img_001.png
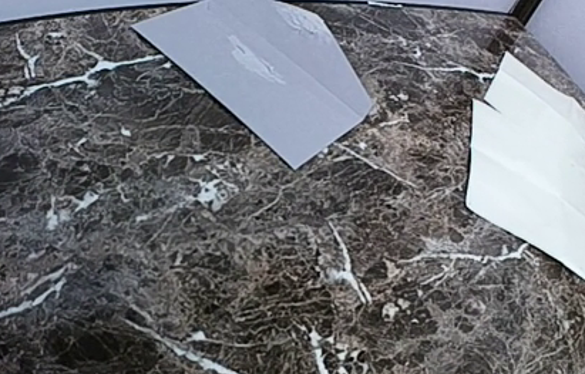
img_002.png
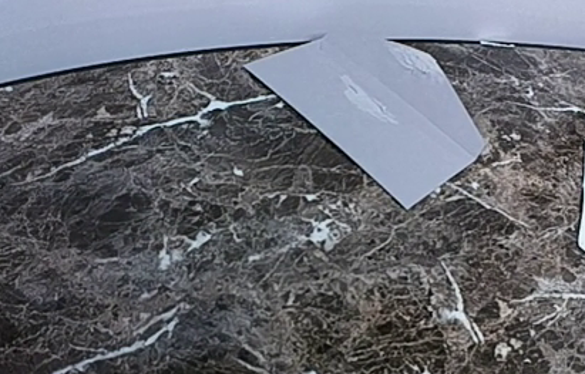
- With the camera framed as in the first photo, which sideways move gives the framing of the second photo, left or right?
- left
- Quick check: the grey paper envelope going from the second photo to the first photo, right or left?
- left
